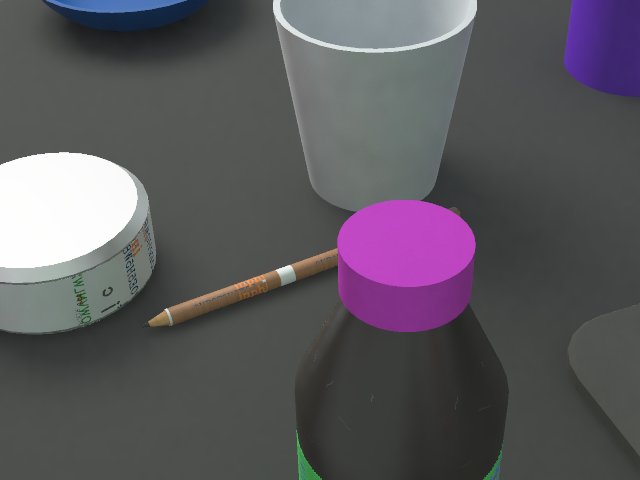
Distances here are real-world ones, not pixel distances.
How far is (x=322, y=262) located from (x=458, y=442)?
210mm

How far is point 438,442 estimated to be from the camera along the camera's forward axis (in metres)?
0.24

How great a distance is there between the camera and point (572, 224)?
0.47m

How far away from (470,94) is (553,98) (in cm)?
4.3

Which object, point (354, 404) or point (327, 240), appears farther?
point (327, 240)

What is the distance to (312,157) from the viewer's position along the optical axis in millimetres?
476

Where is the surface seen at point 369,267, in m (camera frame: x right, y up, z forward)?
(0.010, -0.006, 0.226)

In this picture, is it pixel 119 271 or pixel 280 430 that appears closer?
pixel 280 430

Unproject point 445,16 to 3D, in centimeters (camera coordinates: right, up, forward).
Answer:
(5.6, 9.9, 47.3)

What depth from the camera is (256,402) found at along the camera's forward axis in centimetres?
39.4

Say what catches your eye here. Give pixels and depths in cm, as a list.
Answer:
- bottle (402, 357): 23.3 cm

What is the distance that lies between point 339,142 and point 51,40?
240 mm

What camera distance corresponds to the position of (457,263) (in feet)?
0.74

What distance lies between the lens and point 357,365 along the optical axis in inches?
9.37

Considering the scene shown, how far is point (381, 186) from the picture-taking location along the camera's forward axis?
469 millimetres

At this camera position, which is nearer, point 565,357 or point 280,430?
point 280,430

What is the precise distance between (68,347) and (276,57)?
0.24m

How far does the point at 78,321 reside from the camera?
1.378 feet
